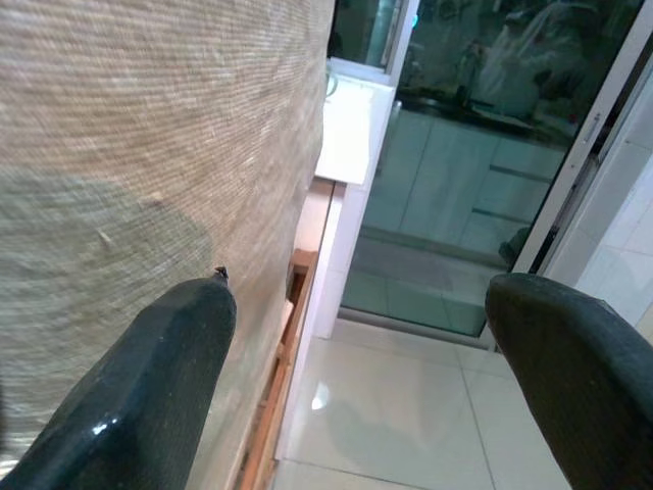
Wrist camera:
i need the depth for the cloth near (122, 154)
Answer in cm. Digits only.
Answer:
8.6
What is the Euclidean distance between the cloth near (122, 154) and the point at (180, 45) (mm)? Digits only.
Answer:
28
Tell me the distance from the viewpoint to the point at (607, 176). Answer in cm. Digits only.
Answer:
109.2
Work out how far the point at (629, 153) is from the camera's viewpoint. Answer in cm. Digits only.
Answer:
104.8
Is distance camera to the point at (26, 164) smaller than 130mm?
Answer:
yes
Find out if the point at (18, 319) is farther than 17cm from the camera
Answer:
no
